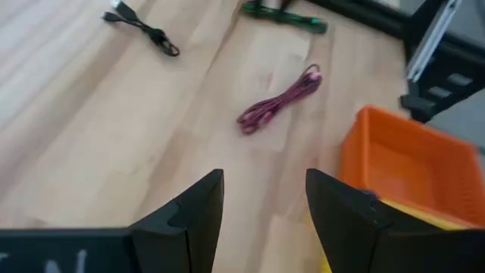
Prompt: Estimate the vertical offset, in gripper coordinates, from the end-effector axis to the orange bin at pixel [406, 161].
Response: Down 3.6 inches.

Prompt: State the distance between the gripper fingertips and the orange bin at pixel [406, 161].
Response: 12.4 inches.

